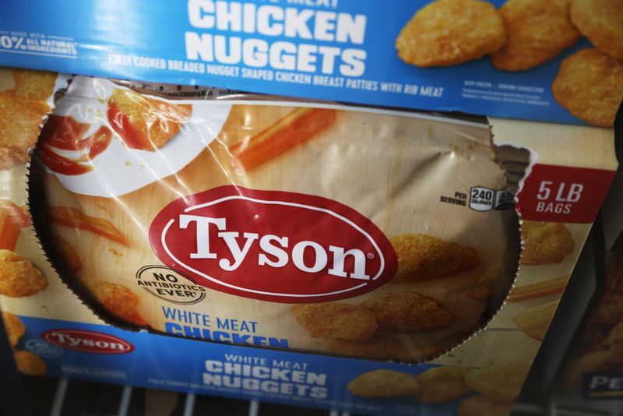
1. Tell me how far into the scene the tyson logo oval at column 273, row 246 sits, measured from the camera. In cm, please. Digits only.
73.4
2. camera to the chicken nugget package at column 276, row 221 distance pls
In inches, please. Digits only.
28.4
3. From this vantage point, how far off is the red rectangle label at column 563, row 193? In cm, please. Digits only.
68.4
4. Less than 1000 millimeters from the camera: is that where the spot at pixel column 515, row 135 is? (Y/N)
Y.
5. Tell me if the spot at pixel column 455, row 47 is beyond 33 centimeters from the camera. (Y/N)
Y.
